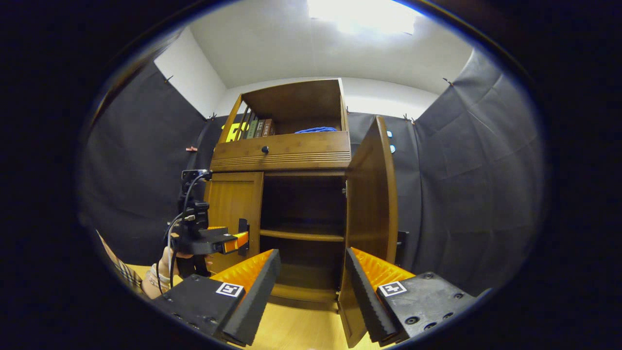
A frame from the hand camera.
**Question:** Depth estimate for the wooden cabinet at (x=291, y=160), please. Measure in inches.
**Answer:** 20.0 inches.

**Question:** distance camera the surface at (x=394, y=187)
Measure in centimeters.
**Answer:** 16.4 centimeters.

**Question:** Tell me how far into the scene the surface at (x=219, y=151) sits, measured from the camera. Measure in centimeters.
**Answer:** 58.3 centimeters.

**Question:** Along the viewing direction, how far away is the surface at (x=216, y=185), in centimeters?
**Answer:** 53.3 centimeters.

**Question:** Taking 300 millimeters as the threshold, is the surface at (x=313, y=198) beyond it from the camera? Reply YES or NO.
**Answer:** YES.

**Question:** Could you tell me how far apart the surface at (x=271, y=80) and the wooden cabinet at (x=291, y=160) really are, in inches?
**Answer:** 92.4 inches.

